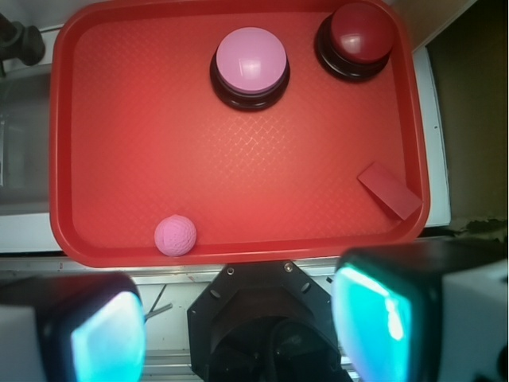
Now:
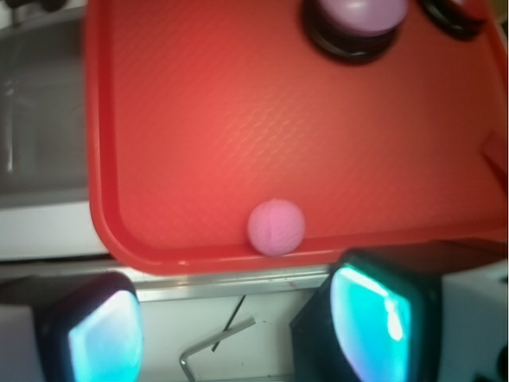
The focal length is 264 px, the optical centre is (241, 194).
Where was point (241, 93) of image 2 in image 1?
[161, 135]
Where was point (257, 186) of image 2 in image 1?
[170, 205]
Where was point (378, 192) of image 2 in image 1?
[264, 212]
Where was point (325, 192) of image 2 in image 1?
[222, 210]
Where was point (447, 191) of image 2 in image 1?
[324, 212]
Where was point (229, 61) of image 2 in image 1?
[154, 110]
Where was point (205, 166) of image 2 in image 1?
[133, 189]
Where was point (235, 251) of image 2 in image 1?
[151, 252]
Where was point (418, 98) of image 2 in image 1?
[303, 137]
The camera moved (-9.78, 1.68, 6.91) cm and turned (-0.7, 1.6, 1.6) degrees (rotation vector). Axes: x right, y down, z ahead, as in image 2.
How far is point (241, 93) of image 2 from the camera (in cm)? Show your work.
In image 1: (161, 135)
Lens distortion: small
Without the rotation = (161, 135) rotated by (0.7, -1.6, -1.6) degrees = (151, 133)
Shift in x = 151 - 241 = -90 px
Pixels from centre = 151 - 241 = -90 px
Depth = (focal length · move right - pixels from centre · move ahead) / shift = (264 · (-9.78) - (-90) · 6.91) / (-90) = (-2581.92 - (-621.9)) / (-90) = -1960.02 / (-90) = 21.8 cm
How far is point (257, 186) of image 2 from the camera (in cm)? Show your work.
In image 1: (170, 205)
Lens distortion: small
Without the rotation = (170, 205) rotated by (0.7, -1.6, -1.6) degrees = (162, 204)
Shift in x = 162 - 257 = -95 px
Pixels from centre = 162 - 241 = -79 px
Depth = (focal length · move right - pixels from centre · move ahead) / shift = (264 · (-9.78) - (-79) · 6.91) / (-95) = (-2581.92 - (-545.89)) / (-95) = -2036.03 / (-95) = 21.4 cm
